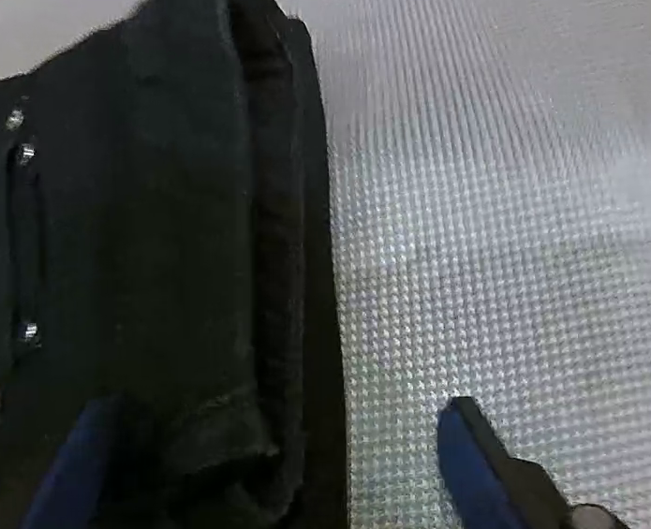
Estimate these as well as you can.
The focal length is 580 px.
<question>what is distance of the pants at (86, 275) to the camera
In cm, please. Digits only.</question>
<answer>15</answer>
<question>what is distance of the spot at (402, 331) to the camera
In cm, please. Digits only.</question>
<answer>16</answer>
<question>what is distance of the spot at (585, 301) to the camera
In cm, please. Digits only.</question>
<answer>15</answer>
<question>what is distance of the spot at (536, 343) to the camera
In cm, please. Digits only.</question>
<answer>15</answer>
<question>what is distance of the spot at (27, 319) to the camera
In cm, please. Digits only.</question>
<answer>16</answer>
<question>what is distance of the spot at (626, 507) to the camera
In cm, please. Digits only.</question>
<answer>13</answer>
